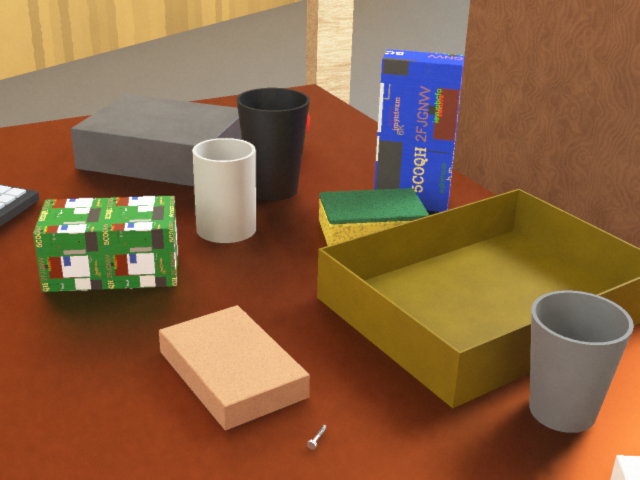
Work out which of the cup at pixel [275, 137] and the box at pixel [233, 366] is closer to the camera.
box

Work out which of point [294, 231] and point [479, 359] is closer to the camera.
point [479, 359]

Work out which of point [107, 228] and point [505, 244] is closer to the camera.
point [107, 228]

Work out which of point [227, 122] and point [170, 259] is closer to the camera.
point [170, 259]

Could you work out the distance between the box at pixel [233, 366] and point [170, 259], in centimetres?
17.4

